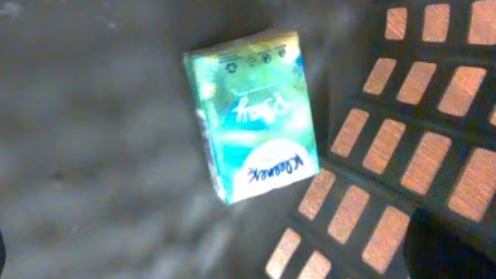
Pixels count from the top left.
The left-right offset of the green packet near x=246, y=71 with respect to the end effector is 1.9 cm right.
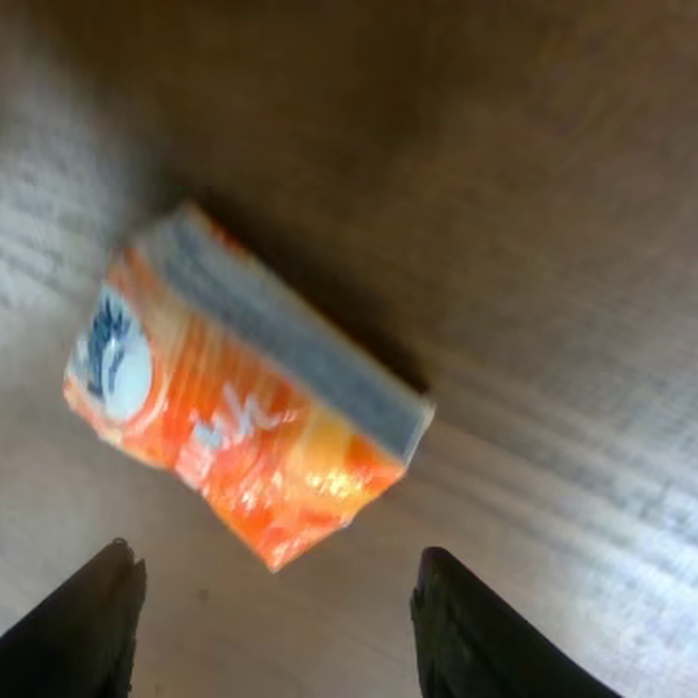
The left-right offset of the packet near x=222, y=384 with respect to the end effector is 1.1 cm left.
